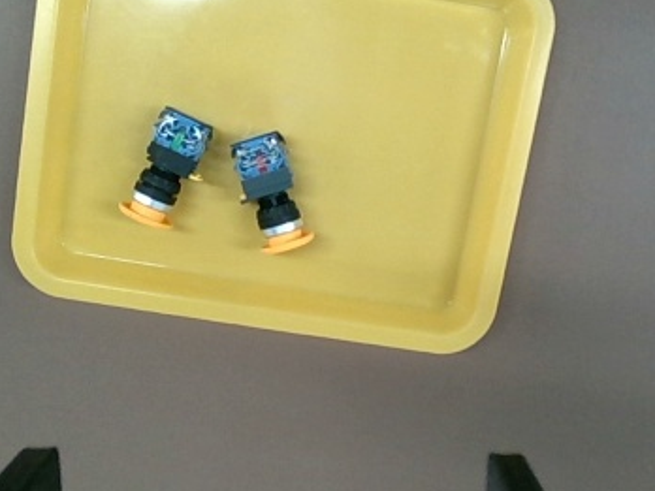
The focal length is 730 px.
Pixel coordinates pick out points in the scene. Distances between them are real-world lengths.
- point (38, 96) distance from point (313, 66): 18.2 centimetres
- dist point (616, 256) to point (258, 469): 31.0 centimetres
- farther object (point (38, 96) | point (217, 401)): Point (217, 401)
